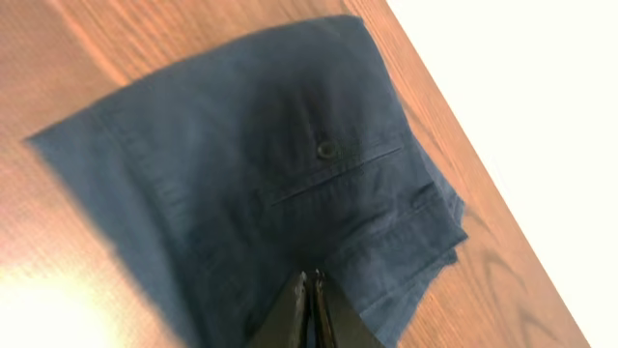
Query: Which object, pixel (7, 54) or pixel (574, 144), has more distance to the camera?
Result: pixel (574, 144)
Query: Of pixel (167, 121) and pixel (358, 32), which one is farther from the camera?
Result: pixel (358, 32)
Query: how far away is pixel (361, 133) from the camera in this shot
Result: 9.9 inches
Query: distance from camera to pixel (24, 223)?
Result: 8.2 inches
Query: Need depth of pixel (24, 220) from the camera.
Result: 8.2 inches
